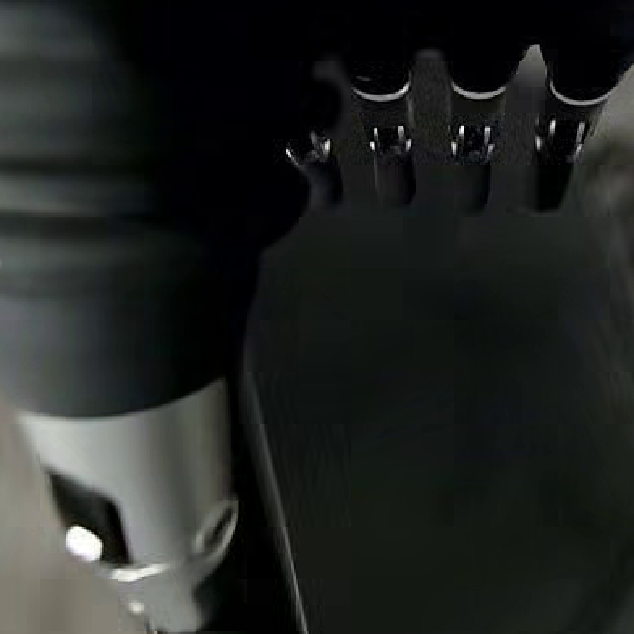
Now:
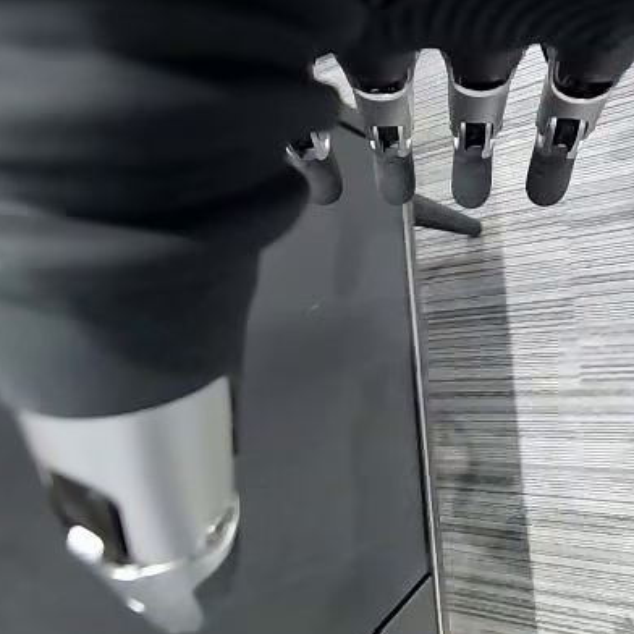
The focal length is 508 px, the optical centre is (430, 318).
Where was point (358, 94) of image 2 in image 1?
on the gripper
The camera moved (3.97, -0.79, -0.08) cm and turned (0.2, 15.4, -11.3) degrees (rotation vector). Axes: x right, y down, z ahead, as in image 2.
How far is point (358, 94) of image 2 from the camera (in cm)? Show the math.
Match in image 1: it moves with the camera, so can't triangulate
Depth ≈ 13.4 cm
